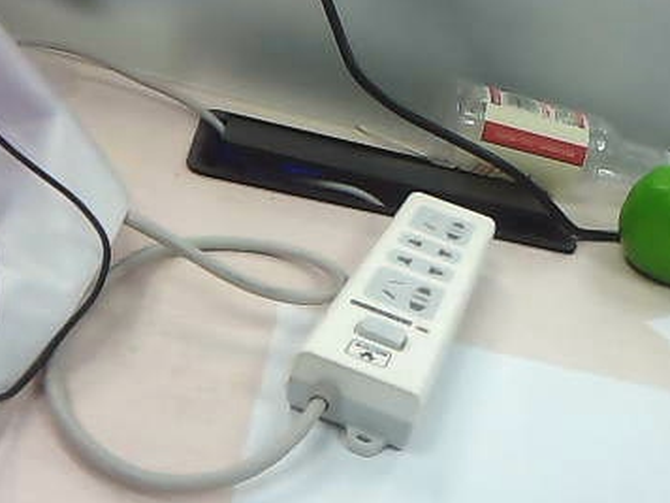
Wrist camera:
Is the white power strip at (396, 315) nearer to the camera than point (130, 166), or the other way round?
The white power strip at (396, 315).
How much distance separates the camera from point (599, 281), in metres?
0.543 m.
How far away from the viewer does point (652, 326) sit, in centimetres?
50.6 cm.
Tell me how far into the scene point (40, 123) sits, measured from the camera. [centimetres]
42.2 cm.
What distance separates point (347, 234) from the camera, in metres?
0.520 m.
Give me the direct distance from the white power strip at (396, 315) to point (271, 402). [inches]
2.6 in.
